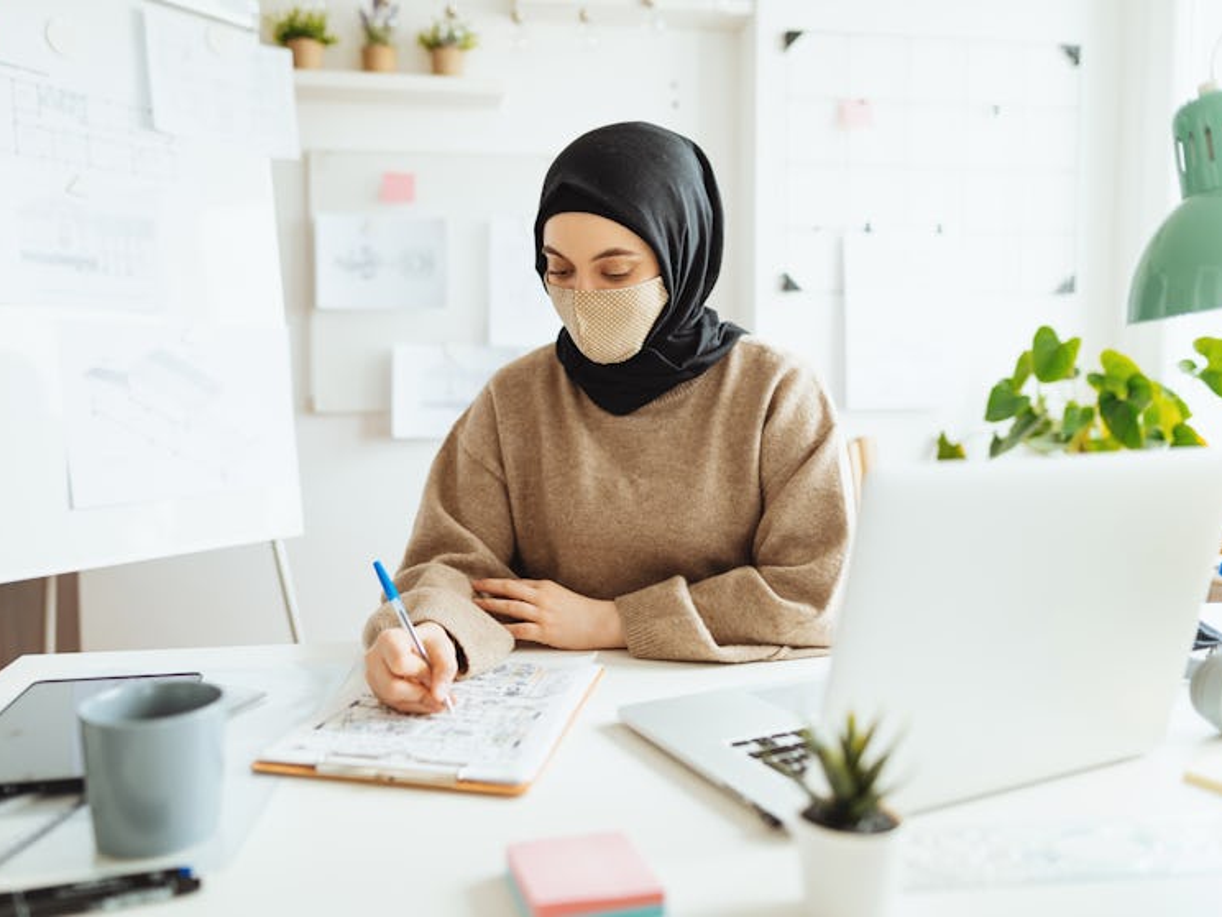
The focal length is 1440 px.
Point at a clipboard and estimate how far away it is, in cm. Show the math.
Position in the image: (444, 741)
Edge pixels: (253, 764), (582, 705)
Size in pixels = sqrt((582 - 253)^2 + (764 - 705)^2) = 334 px
Actual size: about 23.7 cm
Distance from the camera = focal length * actual size / size in pixels = 1440 * 23.7 / 334 = 102.2 cm
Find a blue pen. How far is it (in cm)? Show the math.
Position in the image: (404, 617)
Edge pixels: (375, 561), (450, 709)
Size in pixels = sqrt((450 - 375)^2 + (709 - 561)^2) = 166 px
Actual size: about 13.5 cm
Distance from the camera = focal length * actual size / size in pixels = 1440 * 13.5 / 166 = 117.1 cm
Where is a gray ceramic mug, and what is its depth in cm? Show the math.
Position in the image: (153, 766)
Edge pixels: (140, 855), (165, 682)
Size in pixels = sqrt((165 - 140)^2 + (855 - 682)^2) = 175 px
Actual size: about 10.2 cm
Distance from the camera = focal length * actual size / size in pixels = 1440 * 10.2 / 175 = 83.9 cm
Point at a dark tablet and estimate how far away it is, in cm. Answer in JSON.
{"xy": [32, 741], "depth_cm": 101.1}
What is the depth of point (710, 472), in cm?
142.4
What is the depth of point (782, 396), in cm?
143.0
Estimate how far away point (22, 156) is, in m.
1.688
